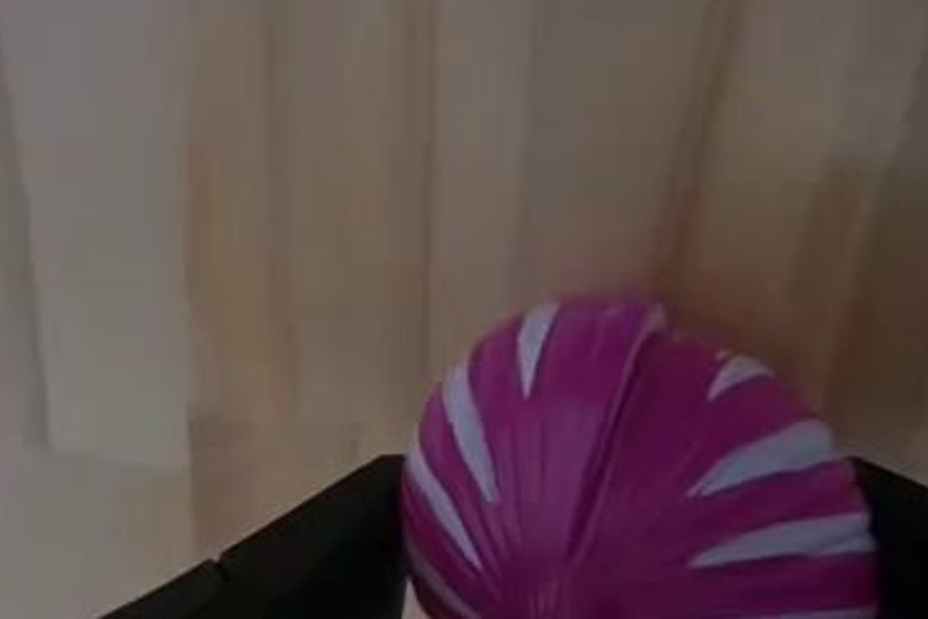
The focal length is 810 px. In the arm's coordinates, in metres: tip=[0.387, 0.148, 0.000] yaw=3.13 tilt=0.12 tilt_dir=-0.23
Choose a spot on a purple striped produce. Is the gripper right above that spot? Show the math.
Purple striped produce: pixel (634, 537)
Spot straight below the gripper: (621, 500)
Error right in the picture: about 0.002 m
Error up in the picture: about 0.009 m, ignoring height (the point only appears below the landing spot because of the viewpoint)
Picture right, in the arm's axes = (cos(yaw), sin(yaw)) = (cos(3.13), sin(3.13)) = (-1.000, 0.012)
Picture up, in the arm's axes = (-sin(yaw), cos(yaw)) = (-0.012, -1.000)
Move = error right * picture right + error up * picture up = 0.002 * (-1.000, 0.012) + 0.009 * (-0.012, -1.000) = (-0.002, -0.009) m
New position = tip + move = (0.387, 0.148) + (-0.002, -0.009) = (0.385, 0.139) m
Length of the move = sqrt((-0.002)^2 + (-0.009)^2) = 0.009 m
Lined up (within 0.02 m)? 0.009 < 0.02, so yes
